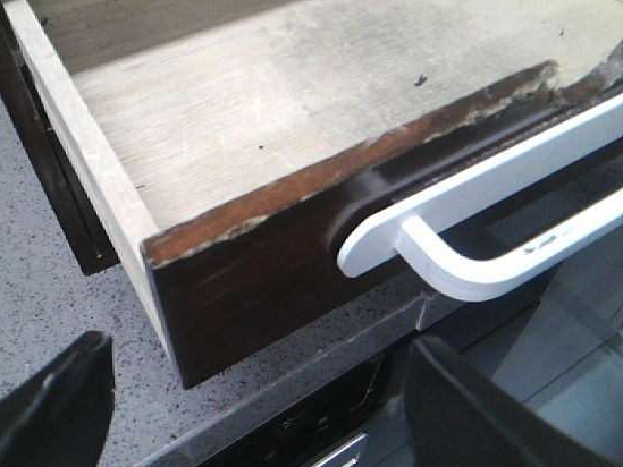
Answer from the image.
Q: Quick one: depth of the pulled-out drawer near (x=271, y=272) (mm)?
A: 159 mm
Q: how much left or right till im lined up with the pulled-out drawer near (x=271, y=272)
I need it in mm.
A: Right 4 mm
